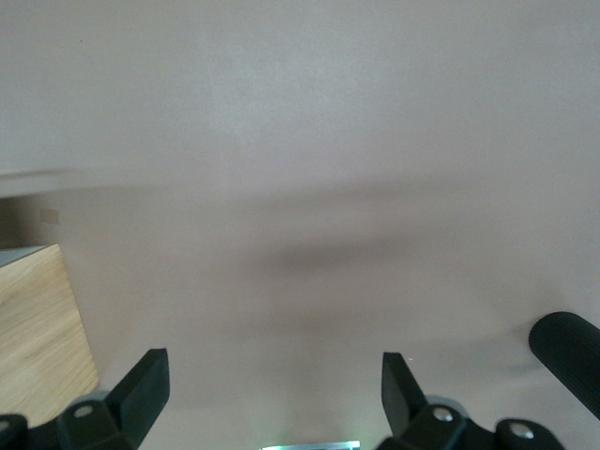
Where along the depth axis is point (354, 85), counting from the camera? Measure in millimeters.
497 mm
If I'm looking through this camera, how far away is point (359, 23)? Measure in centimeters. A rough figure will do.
48 cm
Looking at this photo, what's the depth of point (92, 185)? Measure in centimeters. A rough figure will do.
54 cm
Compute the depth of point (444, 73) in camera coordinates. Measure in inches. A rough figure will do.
19 in
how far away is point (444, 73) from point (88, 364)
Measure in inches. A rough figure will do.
28 in
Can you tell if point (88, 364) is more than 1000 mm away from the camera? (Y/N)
N
